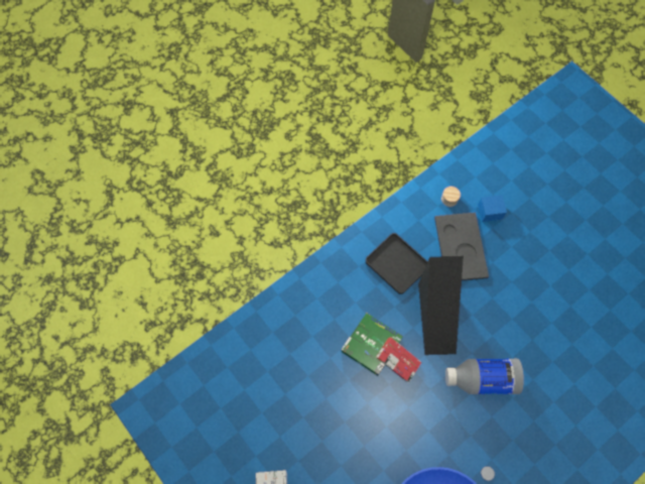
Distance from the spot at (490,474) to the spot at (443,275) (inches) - 13.1 inches
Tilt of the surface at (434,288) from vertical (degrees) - 44°
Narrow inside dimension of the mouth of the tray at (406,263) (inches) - 3.1 inches
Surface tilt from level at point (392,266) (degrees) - 0°
